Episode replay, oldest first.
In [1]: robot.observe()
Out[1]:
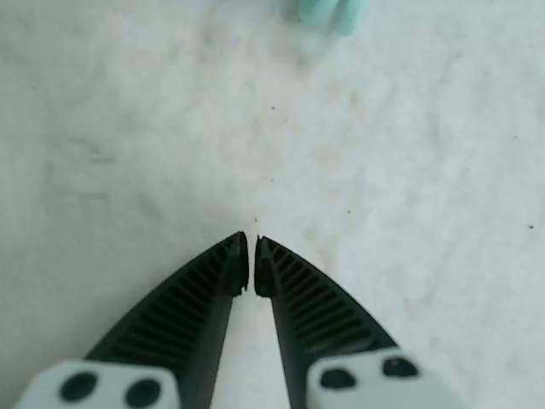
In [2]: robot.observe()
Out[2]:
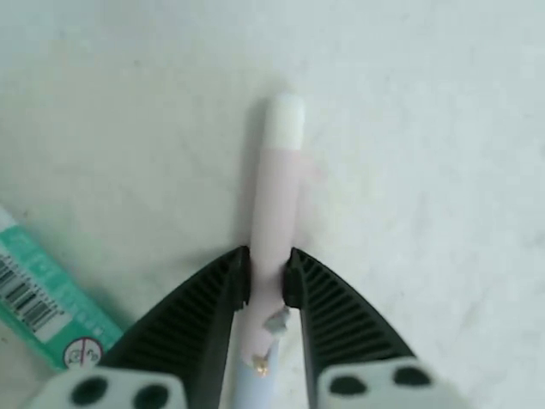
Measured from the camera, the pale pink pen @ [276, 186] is 4.8 inches away.
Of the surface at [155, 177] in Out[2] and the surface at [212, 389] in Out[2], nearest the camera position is the surface at [212, 389] in Out[2].
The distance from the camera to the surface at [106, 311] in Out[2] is 5.4 inches.
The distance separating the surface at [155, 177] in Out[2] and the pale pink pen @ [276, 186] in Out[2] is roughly 1.6 inches.
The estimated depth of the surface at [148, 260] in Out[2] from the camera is 5.3 inches.
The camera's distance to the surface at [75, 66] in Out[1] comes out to 6.6 inches.
